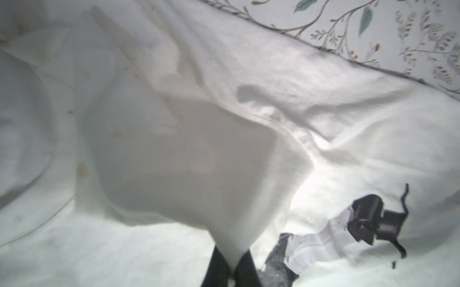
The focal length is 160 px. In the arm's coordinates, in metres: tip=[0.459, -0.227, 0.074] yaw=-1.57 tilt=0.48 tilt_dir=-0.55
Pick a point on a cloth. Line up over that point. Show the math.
Cloth: at (195, 99)
Going straight down, the gripper lands at: (212, 200)
Offset right in the picture ≈ -0.014 m
Offset up in the picture ≈ 0.083 m
Picture right, in the arm's axes = (cos(yaw), sin(yaw)) = (cos(-1.57), sin(-1.57)) = (0.001, -1.000)
Picture up, in the arm's axes = (-sin(yaw), cos(yaw)) = (1.000, 0.001)
Move = offset right * picture right + offset up * picture up = -0.014 * (0.001, -1.000) + 0.083 * (1.000, 0.001) = (0.083, 0.014) m
New position = tip + move = (0.459, -0.227) + (0.083, 0.014) = (0.542, -0.213) m
Length of the move = sqrt(0.083^2 + 0.014^2) = 0.084 m
Lined up already (within 0.02 m)? 0.084 >= 0.02, so no
